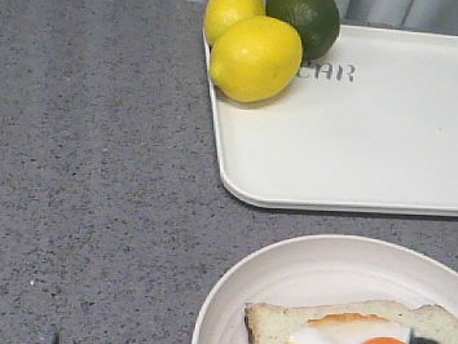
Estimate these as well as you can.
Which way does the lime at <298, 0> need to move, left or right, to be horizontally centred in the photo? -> left
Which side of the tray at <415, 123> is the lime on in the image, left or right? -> left
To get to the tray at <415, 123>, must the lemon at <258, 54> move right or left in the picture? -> right
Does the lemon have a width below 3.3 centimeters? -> no
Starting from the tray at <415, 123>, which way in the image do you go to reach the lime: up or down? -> up
